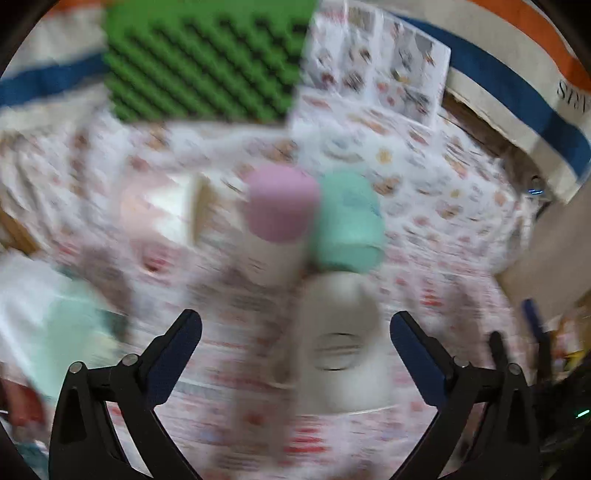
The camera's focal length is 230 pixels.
> From this vantage point, how far off is the spot at (322, 186) in inches?
9.3
> What's the range from the camera to the spot at (470, 351) in inches?
9.0
> For this image, determine the depth of the spot at (252, 242). In inches, please.
7.7
> Of the spot at (393, 144) and the spot at (281, 431), which one is farther from the camera?
spot at (393, 144)
> Okay, the spot at (277, 359) versus the spot at (205, 110): which one's closer to the camera?
spot at (205, 110)
